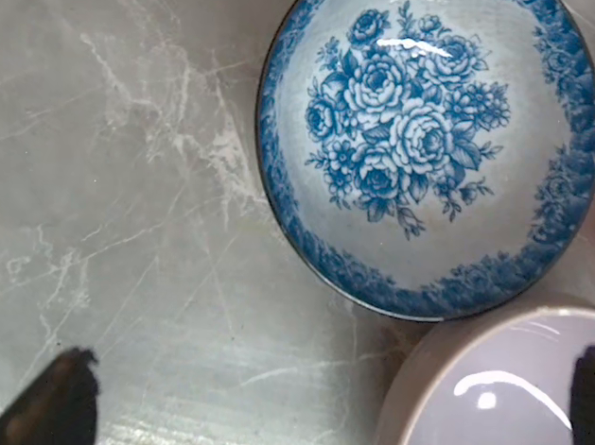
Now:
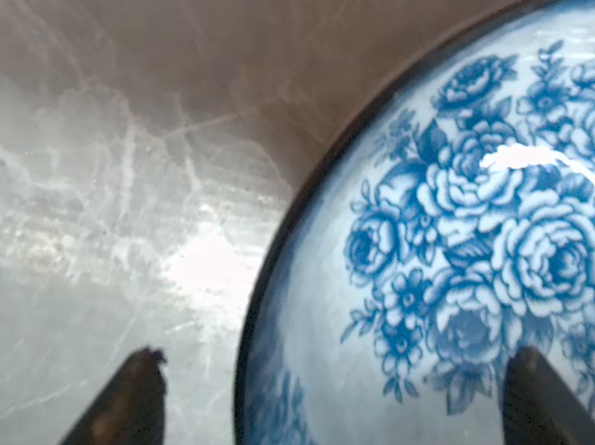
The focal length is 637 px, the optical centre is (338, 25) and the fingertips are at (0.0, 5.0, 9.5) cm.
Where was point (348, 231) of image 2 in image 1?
[306, 105]
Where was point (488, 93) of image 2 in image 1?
[377, 35]
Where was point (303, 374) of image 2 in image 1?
[287, 173]
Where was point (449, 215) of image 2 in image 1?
[363, 111]
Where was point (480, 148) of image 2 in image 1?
[377, 71]
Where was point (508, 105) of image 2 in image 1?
[389, 45]
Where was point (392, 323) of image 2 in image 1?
[333, 168]
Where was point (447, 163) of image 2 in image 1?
[359, 79]
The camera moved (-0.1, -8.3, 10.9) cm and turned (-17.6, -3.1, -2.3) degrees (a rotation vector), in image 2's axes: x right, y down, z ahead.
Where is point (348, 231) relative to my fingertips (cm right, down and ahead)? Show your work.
Same point in image 1: (306, 105)
Lens distortion: small
Corrected for the turn = (306, 105) rotated by (17.6, 3.1, 2.3) degrees = (341, -93)
Parallax in y = -93 - 231 = -324 px
Pixels from centre = -93 - 25 = -118 px
Depth = (focal length * move down - pixels from centre * move ahead) / parallax = (637 * (-8.3) - (-118) * 10.9) / (-324) = (-5287.1 - (-1286.2)) / (-324) = -4000.9 / (-324) = 12.3 cm
Right of the camera: about 0.2 cm
Down from the camera: about 3.7 cm
From the fingertips = (right, down, depth) - fingertips = (0.2, 3.7, 12.3) - (0.0, 5.0, 9.5) = (0.2, -1.3, 2.8) cm
Is that point where the fingertips would close? no
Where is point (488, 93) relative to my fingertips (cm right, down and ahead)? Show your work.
Same point in image 1: (377, 35)
Lens distortion: small
Corrected for the turn = (377, 35) rotated by (17.6, 3.1, 2.3) degrees = (418, -164)
Parallax in y = -164 - 93 = -257 px
Pixels from centre = -164 - 25 = -189 px
Depth = (focal length * move down - pixels from centre * move ahead) / parallax = (637 * (-8.3) - (-189) * 10.9) / (-257) = (-5287.1 - (-2060.1)) / (-257) = -3227 / (-257) = 12.6 cm
Right of the camera = (x - centre x) * depth / focal length = (488 - 338) * 12.6 / 637 = 3.0 cm
Down from the camera = (y - centre y) * depth / focal length = (93 - 25) * 12.6 / 637 = 1.3 cm
From the fingertips = (right, down, depth) - fingertips = (3.0, 1.3, 12.6) - (0.0, 5.0, 9.5) = (3.0, -3.7, 3.1) cm
Is that point where the fingertips would close? no
